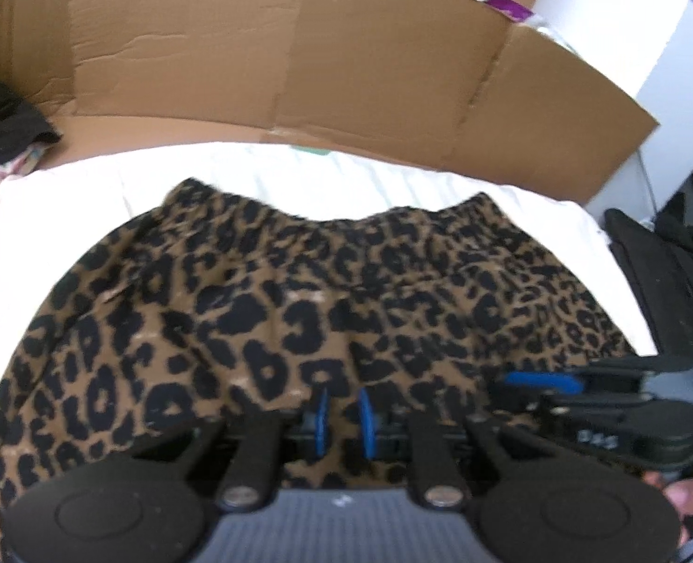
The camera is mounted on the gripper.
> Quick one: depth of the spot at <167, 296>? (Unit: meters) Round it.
Approx. 0.17 m
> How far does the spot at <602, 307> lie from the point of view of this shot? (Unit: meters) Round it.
Approx. 0.27 m
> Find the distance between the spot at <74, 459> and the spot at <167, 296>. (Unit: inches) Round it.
Approx. 4 in
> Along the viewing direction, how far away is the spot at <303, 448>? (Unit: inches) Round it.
Approx. 3 in
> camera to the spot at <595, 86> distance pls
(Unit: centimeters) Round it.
Approx. 26 cm
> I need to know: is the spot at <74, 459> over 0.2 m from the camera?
No
